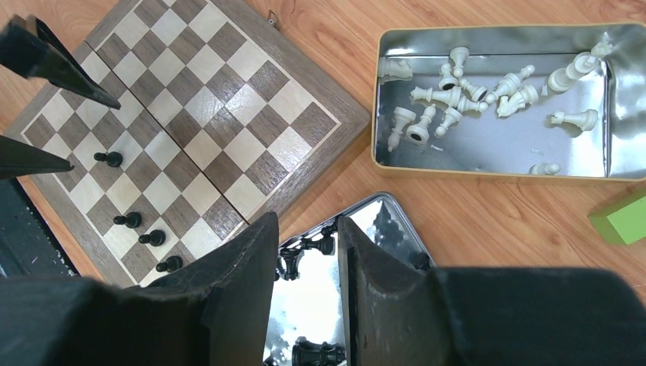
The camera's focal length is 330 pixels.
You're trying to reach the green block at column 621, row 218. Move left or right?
Right.
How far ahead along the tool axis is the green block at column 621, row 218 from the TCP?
Approx. 5.0 centimeters.
